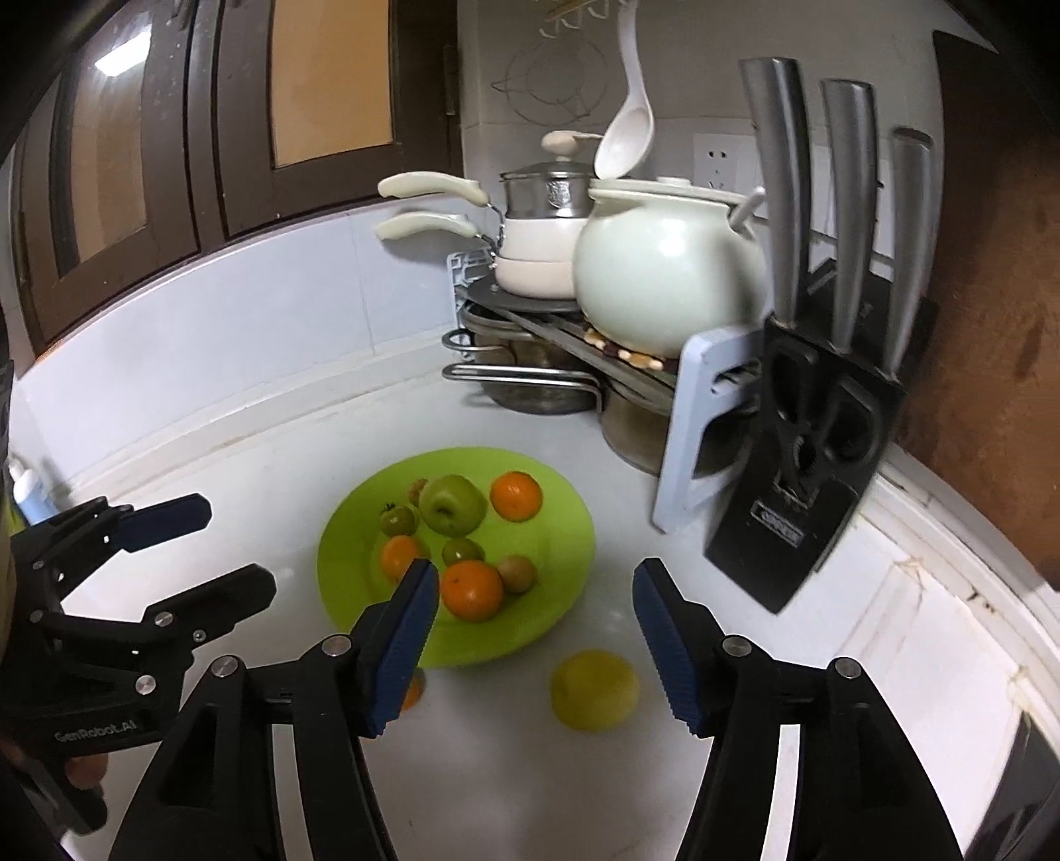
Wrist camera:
<question>which of the green apple near 450,503 and the black knife block does the camera see from farther away</question>
<answer>The green apple is further away.</answer>
<question>How wide should I open the fingers to get around the green apple near 450,503 (centimeters)? Roughly is fine.</question>
<answer>Just about 5 centimeters.</answer>
<question>From where the camera stands, is the lime-green plate or the yellow-green fruit near 594,685 closer?</question>
<answer>Pretty sure it's the yellow-green fruit.</answer>
